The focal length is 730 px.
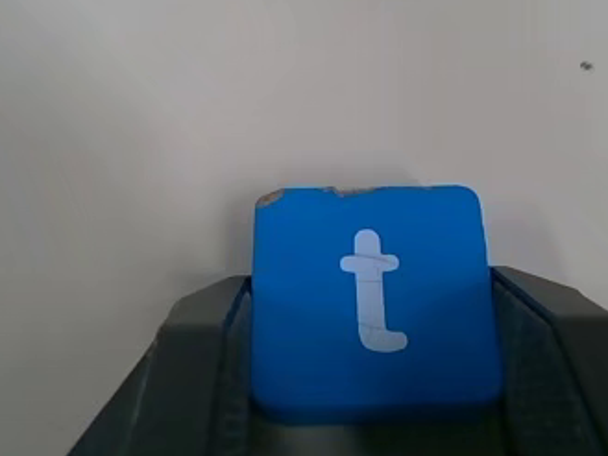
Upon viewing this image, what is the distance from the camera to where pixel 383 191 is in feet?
0.334

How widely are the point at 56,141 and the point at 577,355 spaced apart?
0.100 meters

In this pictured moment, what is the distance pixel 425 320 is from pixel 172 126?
0.065 meters

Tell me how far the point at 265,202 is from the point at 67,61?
2.51 inches

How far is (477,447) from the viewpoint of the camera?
4.16 inches

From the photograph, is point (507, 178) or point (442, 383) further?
point (507, 178)

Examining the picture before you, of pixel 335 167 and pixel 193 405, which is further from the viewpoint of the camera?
pixel 335 167

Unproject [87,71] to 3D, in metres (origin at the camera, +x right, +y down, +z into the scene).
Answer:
(-0.042, -0.030, 0.142)

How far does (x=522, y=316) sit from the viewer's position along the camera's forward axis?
3.24 inches

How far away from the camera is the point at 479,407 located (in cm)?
8.8

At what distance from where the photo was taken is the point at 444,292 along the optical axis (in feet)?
0.309

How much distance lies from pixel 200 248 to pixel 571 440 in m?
0.072

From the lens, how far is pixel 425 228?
0.098 m

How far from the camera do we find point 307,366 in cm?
9.0

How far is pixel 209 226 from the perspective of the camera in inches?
4.87

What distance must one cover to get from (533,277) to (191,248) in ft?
0.184

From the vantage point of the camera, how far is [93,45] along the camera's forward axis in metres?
0.146

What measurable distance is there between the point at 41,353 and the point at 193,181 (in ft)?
0.123

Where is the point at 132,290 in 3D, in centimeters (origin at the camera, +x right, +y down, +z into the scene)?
(-2.8, 1.0, 11.9)

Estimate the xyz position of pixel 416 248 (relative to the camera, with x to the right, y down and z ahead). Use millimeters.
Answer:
(15, 3, 97)
